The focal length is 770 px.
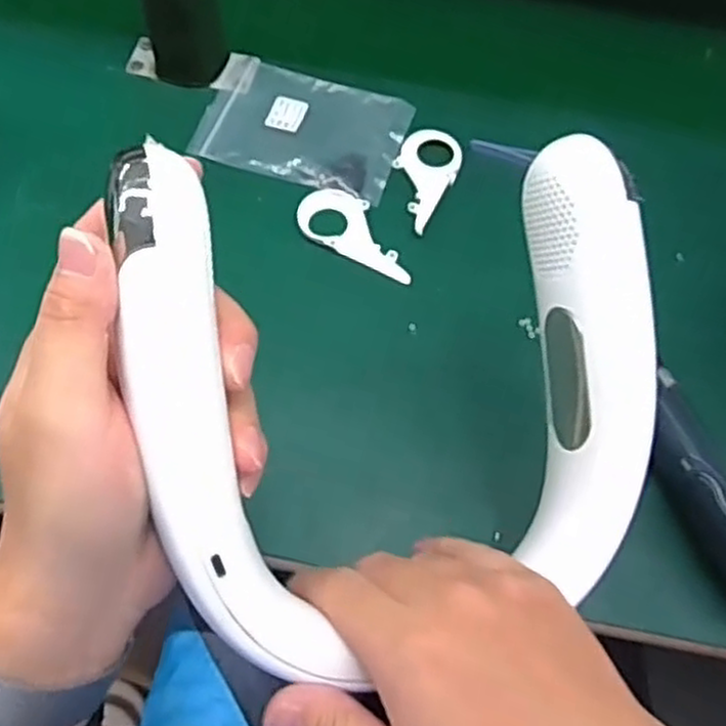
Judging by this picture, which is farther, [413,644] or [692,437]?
[692,437]

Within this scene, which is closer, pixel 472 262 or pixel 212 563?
pixel 212 563

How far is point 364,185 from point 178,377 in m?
0.357

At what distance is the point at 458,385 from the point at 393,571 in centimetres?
21.6

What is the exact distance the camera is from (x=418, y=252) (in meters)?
0.536

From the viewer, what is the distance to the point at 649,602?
1.551 ft

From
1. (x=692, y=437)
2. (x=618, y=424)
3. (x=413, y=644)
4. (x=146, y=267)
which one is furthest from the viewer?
(x=692, y=437)

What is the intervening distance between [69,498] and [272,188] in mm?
373

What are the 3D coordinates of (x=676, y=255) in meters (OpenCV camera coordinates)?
(0.229, -0.079, 0.560)

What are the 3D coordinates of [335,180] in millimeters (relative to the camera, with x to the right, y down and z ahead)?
(-20, -133, 559)

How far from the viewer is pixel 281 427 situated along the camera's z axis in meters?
0.485

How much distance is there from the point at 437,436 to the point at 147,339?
277mm

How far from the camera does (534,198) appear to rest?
0.323m

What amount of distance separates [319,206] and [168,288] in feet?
1.100

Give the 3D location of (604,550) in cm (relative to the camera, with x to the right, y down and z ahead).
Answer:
(9.8, 7.6, 31.1)

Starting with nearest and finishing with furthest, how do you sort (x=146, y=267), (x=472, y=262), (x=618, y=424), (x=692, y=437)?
(x=146, y=267) < (x=618, y=424) < (x=692, y=437) < (x=472, y=262)

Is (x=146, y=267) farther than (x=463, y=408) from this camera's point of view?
No

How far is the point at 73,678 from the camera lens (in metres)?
0.256

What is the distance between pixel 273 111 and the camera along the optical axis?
1.931 ft

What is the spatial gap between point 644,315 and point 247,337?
161 mm

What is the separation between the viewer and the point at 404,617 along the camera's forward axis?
25.6 centimetres

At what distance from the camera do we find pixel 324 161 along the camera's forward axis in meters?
0.571

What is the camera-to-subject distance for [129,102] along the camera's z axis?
60.3 cm
